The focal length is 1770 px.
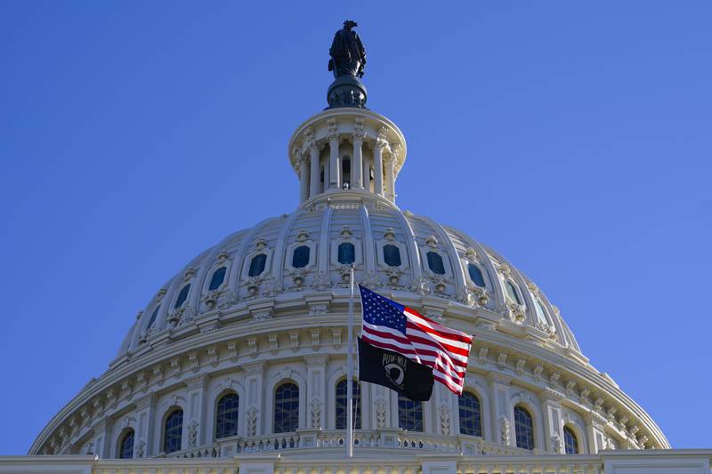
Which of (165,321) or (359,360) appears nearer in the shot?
(359,360)

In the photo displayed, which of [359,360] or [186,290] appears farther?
[186,290]

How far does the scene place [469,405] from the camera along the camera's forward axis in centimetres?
6831

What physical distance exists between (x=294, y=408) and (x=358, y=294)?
573cm

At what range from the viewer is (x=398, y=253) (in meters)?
75.4

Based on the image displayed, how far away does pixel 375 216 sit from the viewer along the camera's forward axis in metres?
79.4

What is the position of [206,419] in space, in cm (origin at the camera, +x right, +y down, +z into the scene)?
(-571, 699, 6794)

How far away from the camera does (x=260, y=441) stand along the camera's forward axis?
64.0m

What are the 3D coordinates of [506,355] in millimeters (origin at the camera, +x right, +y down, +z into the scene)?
(5953, 4671, 70000)

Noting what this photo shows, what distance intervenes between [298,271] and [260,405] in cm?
869

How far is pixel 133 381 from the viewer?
71.9m

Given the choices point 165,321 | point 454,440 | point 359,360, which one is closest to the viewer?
point 359,360

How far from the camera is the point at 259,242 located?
77438 millimetres

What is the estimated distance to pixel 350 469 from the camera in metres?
39.9

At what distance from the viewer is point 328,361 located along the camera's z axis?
68.6m

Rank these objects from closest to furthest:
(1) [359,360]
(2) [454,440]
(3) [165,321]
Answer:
1. (1) [359,360]
2. (2) [454,440]
3. (3) [165,321]

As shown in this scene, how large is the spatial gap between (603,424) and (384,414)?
1109 cm

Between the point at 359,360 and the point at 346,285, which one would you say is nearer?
the point at 359,360

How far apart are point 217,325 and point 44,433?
30.4ft

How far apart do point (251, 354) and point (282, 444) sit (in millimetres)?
6528

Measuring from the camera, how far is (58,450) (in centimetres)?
7425

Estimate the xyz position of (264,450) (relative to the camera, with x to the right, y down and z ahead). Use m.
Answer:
(-3.24, 7.59, 63.06)

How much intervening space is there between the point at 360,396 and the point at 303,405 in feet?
7.26
